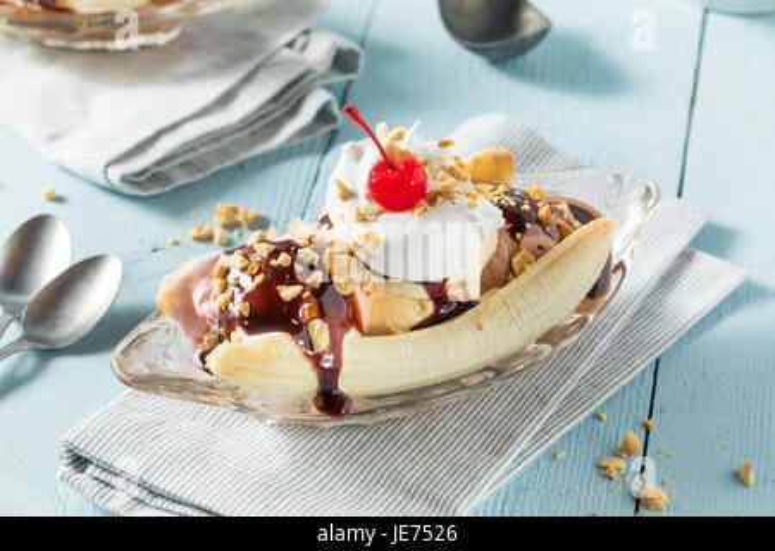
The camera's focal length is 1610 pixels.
What's the range from the camera to the ripe banana slice at pixel (441,340)?
A. 1068 millimeters B. 601 millimeters
Answer: B.
What's the overall length of the glass banana split dish at pixel (393,288)?
A. 213 millimeters B. 430 millimeters C. 869 millimeters D. 105 millimeters
Answer: A.
Grasp planning: width of the white linen napkin at pixel (409,446)?
A. 97 millimeters B. 150 millimeters
Answer: B.
